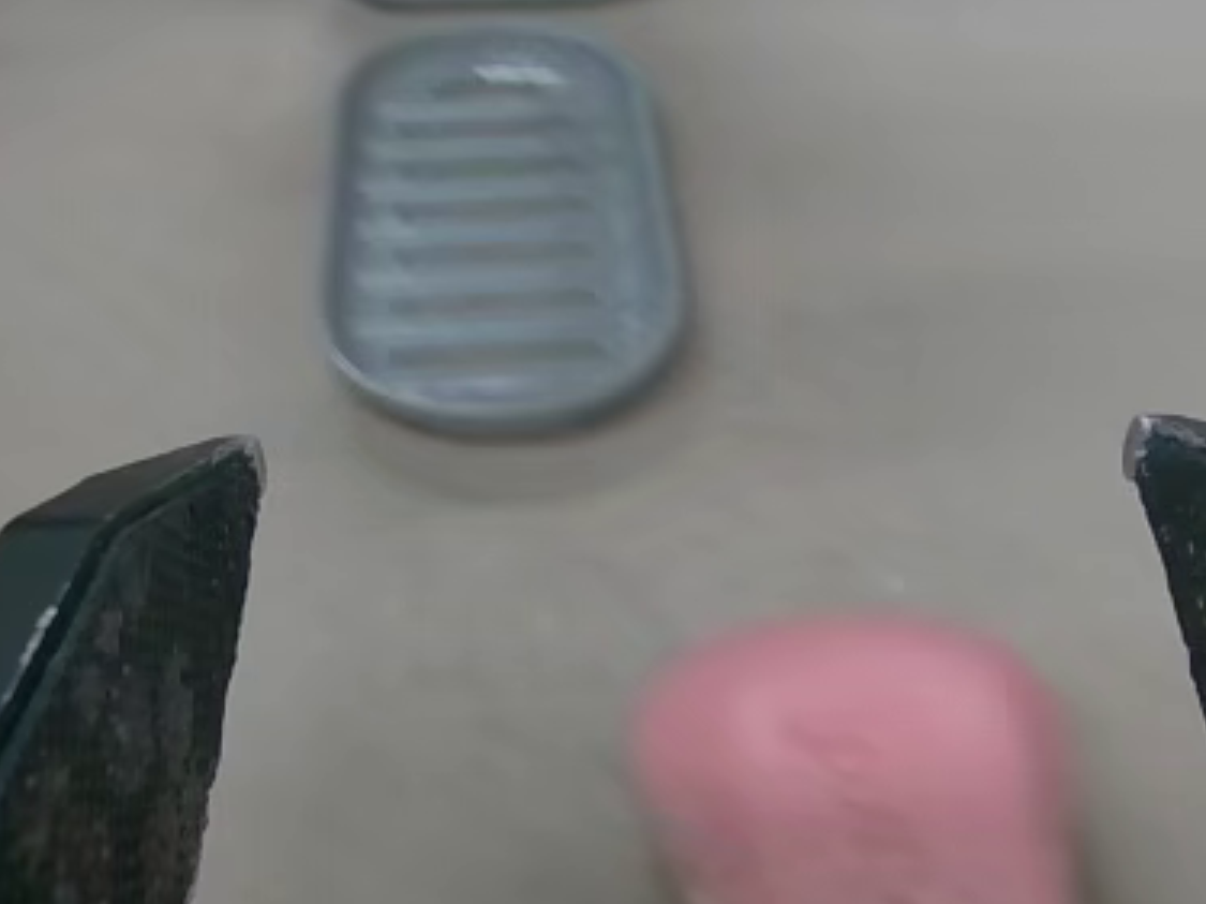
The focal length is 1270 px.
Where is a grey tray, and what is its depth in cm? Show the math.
Pixel: (506, 281)
Edge pixels: (329, 231), (673, 231)
Apparent size = 673 - 329 = 344 px
Real size ≈ 5.6 cm
Depth = focal length * real size / apparent size = 1270 * 5.6 / 344 = 20.7 cm
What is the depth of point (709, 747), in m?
0.131
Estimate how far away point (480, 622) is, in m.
0.156
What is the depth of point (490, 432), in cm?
17.8
